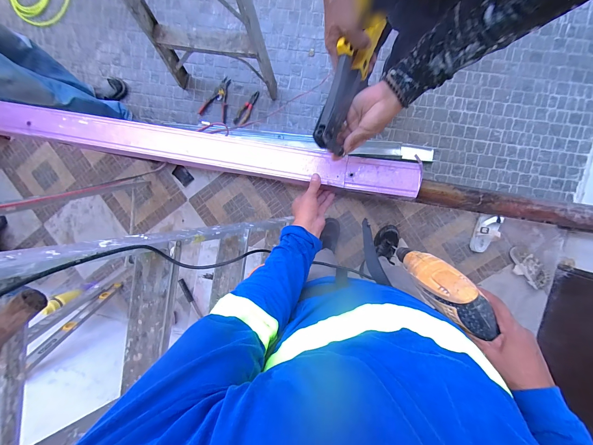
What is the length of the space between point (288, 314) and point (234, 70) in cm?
136.4

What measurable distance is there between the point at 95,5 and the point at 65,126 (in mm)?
1333

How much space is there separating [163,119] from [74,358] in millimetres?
1262

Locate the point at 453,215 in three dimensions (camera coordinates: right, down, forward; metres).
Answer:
(0.799, -0.034, 1.317)

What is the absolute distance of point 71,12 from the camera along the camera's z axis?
1439 mm

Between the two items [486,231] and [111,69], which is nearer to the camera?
[486,231]

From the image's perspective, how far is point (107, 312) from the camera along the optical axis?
1.505 metres

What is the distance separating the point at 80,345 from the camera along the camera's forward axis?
129.9cm

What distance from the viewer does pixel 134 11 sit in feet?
3.054

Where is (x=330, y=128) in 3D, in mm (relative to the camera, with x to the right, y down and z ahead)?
(59, -163, 449)

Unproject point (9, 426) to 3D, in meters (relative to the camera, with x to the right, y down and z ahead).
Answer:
(-0.395, 0.280, 0.357)

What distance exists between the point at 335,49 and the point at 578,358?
1.936m

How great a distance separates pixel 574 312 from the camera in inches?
51.05

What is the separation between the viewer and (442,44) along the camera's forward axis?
0.370 meters

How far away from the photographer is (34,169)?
5.119ft

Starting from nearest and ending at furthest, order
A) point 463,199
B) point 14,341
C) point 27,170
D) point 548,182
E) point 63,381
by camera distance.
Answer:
point 14,341 → point 463,199 → point 63,381 → point 548,182 → point 27,170

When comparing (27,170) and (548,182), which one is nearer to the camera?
(548,182)

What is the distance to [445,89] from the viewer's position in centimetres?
122.6

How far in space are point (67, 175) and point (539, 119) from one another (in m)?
2.590

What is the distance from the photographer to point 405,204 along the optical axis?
4.347 feet

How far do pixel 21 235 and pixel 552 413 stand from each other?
248.6 centimetres

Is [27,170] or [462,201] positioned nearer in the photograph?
[462,201]

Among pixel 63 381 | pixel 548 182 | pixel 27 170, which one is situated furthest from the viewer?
pixel 27 170
